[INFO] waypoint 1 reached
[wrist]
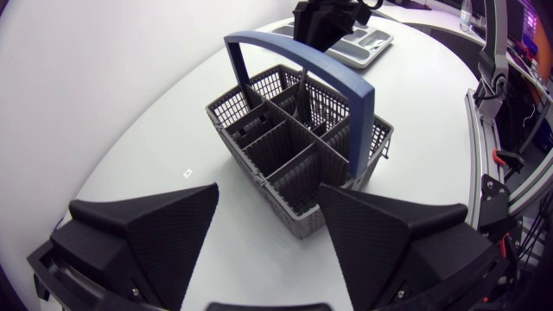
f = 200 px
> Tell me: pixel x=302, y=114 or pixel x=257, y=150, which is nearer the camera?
pixel x=257, y=150
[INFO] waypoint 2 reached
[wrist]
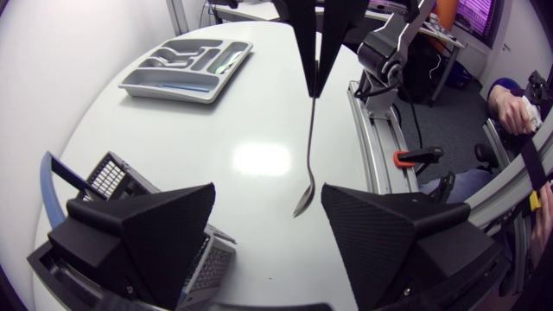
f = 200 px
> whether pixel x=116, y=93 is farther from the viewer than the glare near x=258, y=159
yes
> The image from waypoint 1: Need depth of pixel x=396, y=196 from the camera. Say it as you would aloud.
two hundred forty-six millimetres
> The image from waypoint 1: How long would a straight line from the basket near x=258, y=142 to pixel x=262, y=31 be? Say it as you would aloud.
seven hundred thirty-six millimetres
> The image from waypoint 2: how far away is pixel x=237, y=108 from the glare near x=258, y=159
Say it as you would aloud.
one hundred forty-two millimetres
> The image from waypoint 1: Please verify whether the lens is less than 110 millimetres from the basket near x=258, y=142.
no
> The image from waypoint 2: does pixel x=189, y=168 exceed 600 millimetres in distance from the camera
no
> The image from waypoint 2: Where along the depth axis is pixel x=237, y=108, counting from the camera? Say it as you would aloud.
four hundred twenty-four millimetres
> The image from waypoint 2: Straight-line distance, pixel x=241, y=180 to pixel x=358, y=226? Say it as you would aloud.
two hundred sixty-seven millimetres
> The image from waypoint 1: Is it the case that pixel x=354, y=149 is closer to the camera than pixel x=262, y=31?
yes
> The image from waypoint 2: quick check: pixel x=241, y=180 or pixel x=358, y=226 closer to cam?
pixel x=358, y=226
